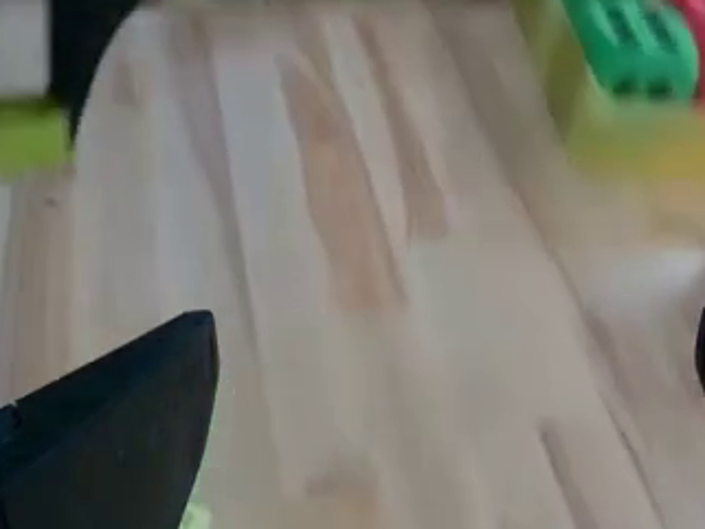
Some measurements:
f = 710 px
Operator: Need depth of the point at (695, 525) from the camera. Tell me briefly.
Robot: I'd estimate 0.341 m.
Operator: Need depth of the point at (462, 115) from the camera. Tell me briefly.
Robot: I'd estimate 0.516 m.
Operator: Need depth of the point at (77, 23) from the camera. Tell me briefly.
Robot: I'd estimate 0.277 m.
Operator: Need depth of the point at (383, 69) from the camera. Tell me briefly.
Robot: I'd estimate 0.538 m.
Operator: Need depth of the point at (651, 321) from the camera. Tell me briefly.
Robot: I'd estimate 0.417 m.
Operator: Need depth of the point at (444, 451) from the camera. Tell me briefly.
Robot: I'd estimate 0.351 m.
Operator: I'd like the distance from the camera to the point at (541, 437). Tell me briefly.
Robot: About 0.361 m.
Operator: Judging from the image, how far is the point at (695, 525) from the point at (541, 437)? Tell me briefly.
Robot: They're about 0.083 m apart.
